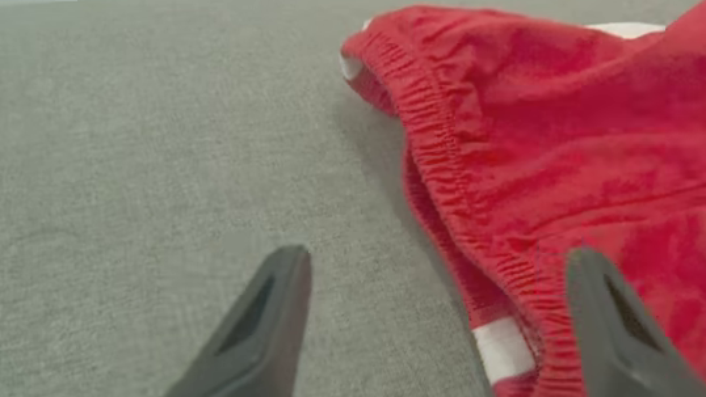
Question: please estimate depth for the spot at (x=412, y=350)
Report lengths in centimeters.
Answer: around 18.7 centimeters

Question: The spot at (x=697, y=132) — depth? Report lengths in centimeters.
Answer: around 22.4 centimeters

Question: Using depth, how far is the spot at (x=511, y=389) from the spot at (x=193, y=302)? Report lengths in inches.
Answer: around 3.8 inches

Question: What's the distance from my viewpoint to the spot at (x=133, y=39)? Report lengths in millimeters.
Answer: around 332 millimeters

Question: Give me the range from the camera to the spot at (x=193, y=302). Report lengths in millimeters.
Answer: around 196 millimeters

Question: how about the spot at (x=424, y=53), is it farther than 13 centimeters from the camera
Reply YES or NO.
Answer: YES

